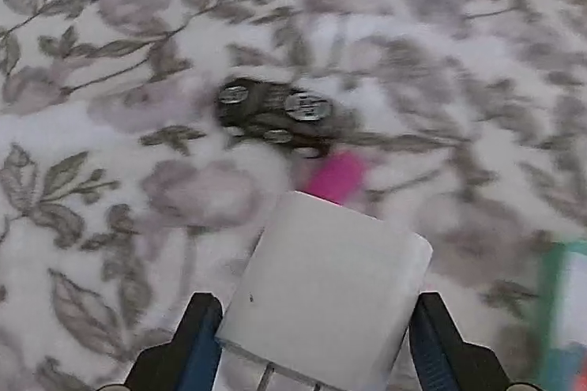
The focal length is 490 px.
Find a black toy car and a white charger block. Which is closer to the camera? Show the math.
Black toy car: pixel (280, 114), depth ≈ 26.2 cm
White charger block: pixel (329, 288), depth ≈ 10.9 cm
Depths: 10.9 < 26.2
Closer: white charger block
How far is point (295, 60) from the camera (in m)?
0.309
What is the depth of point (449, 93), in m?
0.314
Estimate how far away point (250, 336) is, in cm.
10.3
